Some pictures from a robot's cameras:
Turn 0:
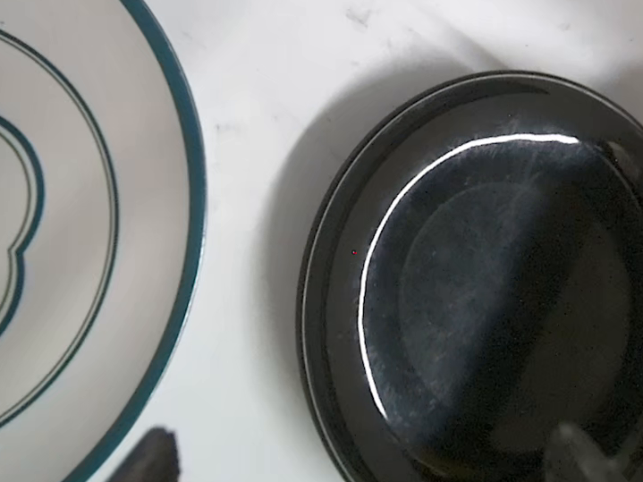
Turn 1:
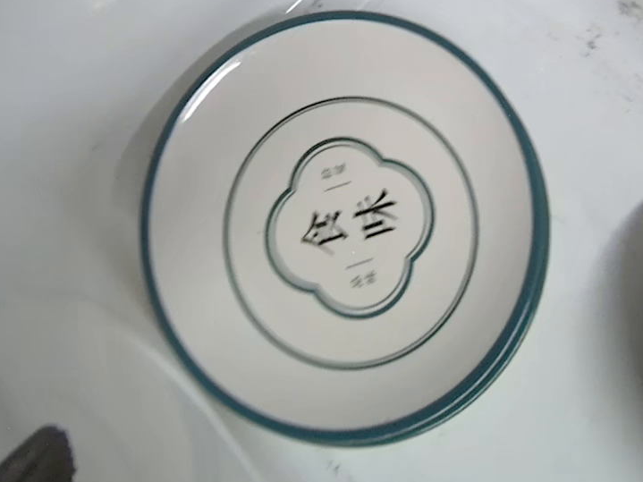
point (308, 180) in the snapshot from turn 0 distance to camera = 21.3 centimetres
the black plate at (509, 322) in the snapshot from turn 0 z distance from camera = 22.1 centimetres
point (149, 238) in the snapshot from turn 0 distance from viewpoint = 18.8 centimetres
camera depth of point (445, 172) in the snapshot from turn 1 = 28.5 centimetres
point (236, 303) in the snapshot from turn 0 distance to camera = 21.3 centimetres
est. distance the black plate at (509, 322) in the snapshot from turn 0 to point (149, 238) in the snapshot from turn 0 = 12.6 centimetres
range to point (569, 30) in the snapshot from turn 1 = 30.0 centimetres
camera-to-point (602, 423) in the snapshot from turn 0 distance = 22.4 centimetres
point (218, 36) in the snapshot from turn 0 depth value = 20.3 centimetres
